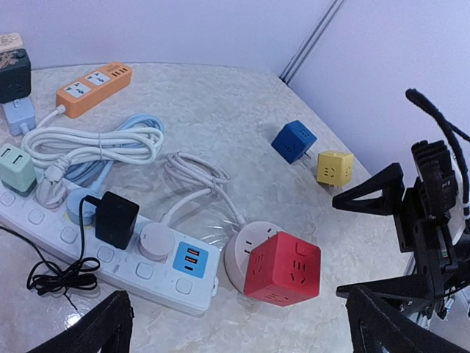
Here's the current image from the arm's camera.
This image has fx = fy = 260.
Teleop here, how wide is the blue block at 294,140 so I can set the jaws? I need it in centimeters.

7.6

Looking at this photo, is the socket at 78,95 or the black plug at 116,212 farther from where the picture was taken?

socket

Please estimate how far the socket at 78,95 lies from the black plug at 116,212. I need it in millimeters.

240

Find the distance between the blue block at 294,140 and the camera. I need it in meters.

0.490

